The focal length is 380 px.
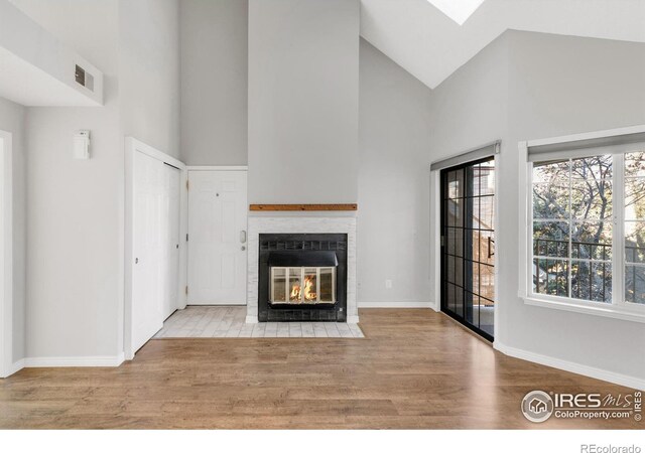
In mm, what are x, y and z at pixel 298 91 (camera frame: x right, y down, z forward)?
(-279, -1595, 4461)

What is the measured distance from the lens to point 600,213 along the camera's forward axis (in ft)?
10.1

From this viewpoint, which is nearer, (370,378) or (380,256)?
(370,378)

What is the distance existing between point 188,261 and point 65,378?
7.81ft

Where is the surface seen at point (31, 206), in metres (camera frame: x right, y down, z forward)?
(-2.40, -0.16, 3.13)

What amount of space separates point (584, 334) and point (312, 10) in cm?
430

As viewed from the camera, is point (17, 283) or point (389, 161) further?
point (389, 161)

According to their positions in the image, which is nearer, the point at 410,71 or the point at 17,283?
the point at 17,283

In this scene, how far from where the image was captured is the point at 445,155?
15.8ft

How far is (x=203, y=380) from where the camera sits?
2941mm

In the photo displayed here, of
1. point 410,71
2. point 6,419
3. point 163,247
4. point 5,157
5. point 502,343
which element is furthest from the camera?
point 410,71

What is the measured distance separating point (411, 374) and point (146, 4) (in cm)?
434

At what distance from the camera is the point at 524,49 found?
11.0ft

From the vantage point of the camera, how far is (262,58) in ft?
14.5

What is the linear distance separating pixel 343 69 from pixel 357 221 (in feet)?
6.10

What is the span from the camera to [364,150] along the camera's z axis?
5266 millimetres

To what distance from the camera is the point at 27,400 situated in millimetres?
2611

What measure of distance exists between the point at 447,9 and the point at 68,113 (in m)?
3.61

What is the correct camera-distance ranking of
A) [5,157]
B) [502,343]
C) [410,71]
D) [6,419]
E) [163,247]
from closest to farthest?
[6,419]
[5,157]
[502,343]
[163,247]
[410,71]

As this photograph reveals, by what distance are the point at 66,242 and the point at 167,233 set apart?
4.48 feet

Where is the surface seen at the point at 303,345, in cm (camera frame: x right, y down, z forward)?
(-18, 118, 374)

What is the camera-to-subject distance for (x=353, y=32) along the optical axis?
14.7 ft

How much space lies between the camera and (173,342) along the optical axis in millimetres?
3807
